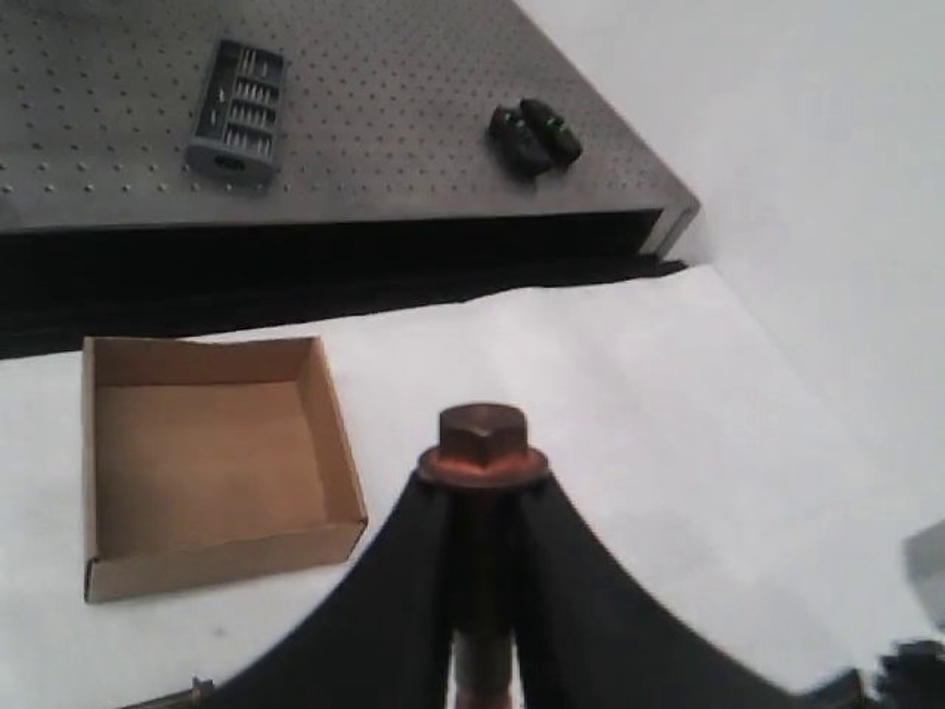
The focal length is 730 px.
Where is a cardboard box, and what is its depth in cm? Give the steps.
Position in the image: (222, 479)
Opposite edges: (224, 345), (226, 581)
Size in pixels = √((226 - 224)² + (581 - 345)²) = 236 px
True size ≈ 15.5 cm
Depth = focal length · true size / size in pixels = 730 · 15.5 / 236 = 47.9 cm
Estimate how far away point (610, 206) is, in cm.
81.6
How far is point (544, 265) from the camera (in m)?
0.808
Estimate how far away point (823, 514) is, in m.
0.685
